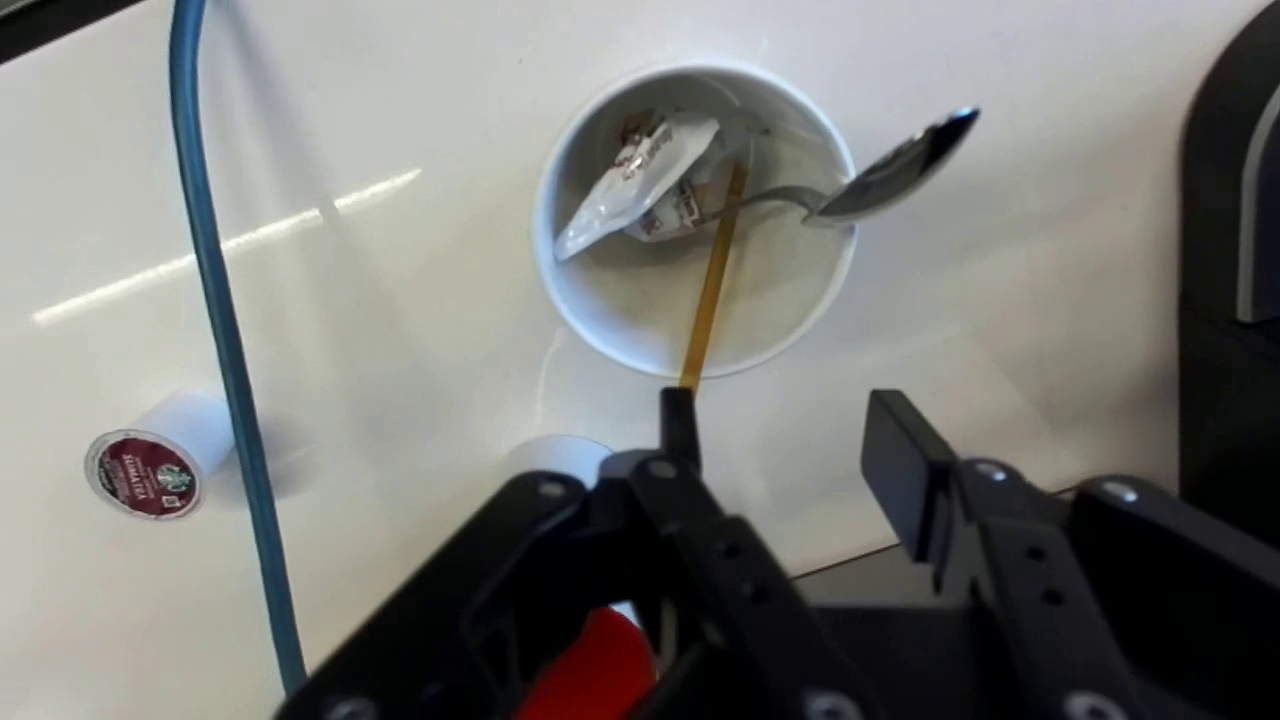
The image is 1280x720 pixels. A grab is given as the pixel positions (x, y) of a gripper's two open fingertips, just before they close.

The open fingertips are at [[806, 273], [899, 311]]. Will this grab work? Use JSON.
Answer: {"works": false, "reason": "misses"}

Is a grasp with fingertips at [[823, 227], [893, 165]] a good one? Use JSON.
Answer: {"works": false, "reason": "finger_hits_object"}

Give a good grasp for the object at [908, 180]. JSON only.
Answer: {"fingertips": [[825, 138], [922, 191]]}

